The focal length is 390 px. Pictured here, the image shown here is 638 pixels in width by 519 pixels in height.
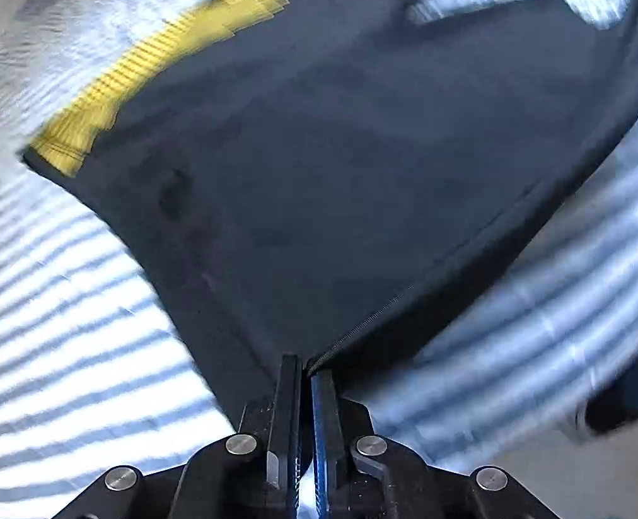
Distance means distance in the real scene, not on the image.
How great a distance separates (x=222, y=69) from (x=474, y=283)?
9.88 inches

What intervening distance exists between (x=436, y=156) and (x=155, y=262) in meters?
0.172

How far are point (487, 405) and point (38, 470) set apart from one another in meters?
0.238

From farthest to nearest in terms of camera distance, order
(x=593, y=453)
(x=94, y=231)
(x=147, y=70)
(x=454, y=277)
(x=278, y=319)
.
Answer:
(x=593, y=453) > (x=147, y=70) > (x=94, y=231) > (x=278, y=319) > (x=454, y=277)

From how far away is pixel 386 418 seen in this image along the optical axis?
0.153m

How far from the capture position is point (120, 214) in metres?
0.221

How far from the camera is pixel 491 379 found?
15.5 cm

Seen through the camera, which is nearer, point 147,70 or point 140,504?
point 140,504

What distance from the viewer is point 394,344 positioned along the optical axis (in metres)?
0.154

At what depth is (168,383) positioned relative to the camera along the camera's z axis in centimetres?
17.3

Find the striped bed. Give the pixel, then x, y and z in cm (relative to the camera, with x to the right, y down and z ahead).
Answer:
[7,339], at (-20.8, 5.3, 19.5)

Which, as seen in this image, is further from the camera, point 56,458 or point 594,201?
point 594,201

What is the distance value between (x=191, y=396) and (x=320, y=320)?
7.2 centimetres

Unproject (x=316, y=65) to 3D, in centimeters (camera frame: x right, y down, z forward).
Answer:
(-0.1, -14.7, 26.9)

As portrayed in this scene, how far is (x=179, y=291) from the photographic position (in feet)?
0.632

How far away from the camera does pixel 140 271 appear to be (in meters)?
0.204

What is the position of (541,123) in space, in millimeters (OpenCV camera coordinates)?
(150, -91, 220)

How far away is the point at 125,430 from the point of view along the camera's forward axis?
163 mm
